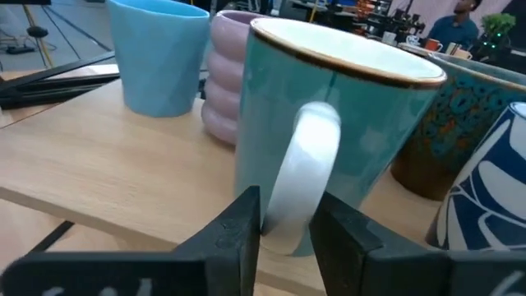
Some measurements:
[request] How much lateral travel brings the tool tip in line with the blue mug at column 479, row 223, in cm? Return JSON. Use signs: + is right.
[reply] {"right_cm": 10.7}
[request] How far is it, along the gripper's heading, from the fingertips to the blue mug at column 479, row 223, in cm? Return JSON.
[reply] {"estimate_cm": 2.3}
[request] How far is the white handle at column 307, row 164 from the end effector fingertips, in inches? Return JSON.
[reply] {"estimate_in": 1.4}
